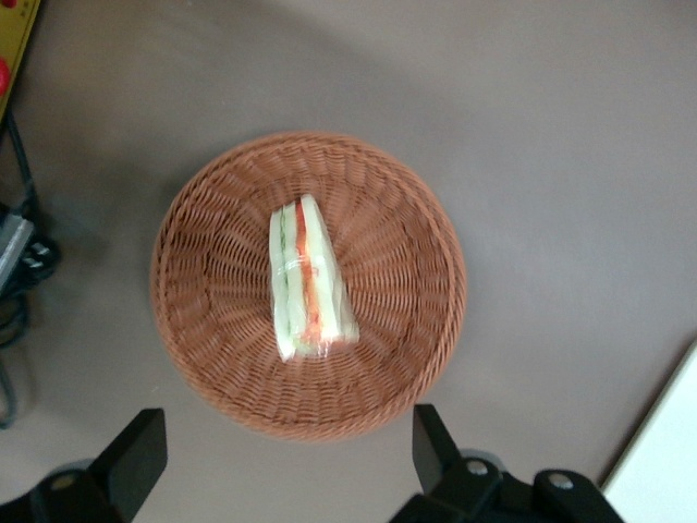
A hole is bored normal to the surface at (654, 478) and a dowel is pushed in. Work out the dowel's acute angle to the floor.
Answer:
88 degrees
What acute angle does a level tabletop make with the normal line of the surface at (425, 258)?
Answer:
26 degrees
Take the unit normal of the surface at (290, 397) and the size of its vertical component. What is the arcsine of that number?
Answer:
34 degrees
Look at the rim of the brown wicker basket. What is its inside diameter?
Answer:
27.4 cm
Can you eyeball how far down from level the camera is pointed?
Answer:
81 degrees
